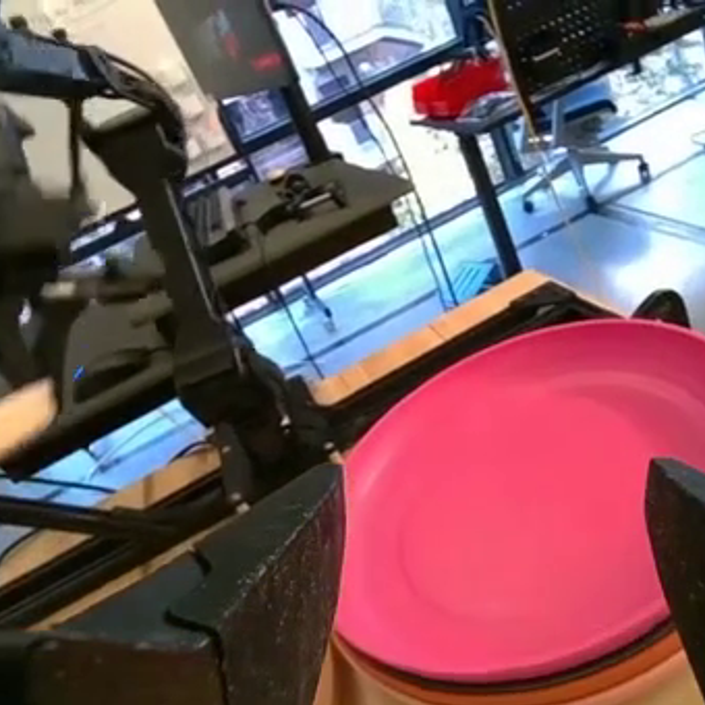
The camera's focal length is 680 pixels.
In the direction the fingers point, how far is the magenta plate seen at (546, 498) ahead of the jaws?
About 6 inches, forward only.
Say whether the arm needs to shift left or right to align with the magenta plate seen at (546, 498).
The magenta plate seen at (546, 498)? right.
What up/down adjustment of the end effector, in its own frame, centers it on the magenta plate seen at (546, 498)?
Go 4 inches down.
